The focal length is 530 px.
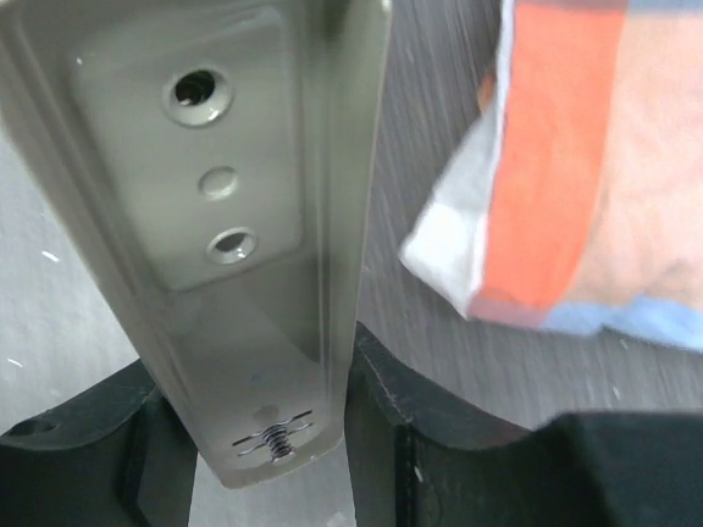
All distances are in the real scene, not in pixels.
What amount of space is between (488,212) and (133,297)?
14.1 cm

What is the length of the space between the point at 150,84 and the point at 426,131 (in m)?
0.213

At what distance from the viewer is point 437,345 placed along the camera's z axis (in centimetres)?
24.2

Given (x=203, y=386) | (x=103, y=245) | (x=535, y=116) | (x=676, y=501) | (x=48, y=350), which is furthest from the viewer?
(x=48, y=350)

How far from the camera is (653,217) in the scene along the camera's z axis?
0.194 m

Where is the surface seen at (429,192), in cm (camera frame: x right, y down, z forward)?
(3.4, -3.3, 24.8)

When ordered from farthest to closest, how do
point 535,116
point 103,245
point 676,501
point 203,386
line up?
point 535,116
point 203,386
point 103,245
point 676,501

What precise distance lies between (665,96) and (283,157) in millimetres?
171

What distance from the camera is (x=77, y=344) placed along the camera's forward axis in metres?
0.221

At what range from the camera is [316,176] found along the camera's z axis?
66 mm

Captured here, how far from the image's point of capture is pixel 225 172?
5.9 cm

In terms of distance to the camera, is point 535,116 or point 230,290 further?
point 535,116

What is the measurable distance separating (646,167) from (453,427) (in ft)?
0.496

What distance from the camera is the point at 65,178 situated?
0.049m

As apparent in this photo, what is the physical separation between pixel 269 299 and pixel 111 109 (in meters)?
0.039

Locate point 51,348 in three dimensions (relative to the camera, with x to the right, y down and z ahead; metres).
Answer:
(-0.133, 0.038, 0.219)

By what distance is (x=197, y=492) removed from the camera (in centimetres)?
22.2

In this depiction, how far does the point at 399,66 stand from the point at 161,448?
0.692 ft

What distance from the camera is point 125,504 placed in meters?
0.070

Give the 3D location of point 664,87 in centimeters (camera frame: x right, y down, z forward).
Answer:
(10.0, -5.7, 18.5)

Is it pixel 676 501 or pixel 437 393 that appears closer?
pixel 676 501

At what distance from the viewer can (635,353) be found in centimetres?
25.3

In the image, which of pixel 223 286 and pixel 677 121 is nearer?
pixel 223 286
